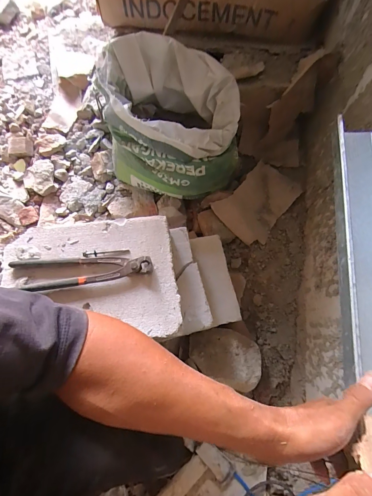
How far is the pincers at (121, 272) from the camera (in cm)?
41.6
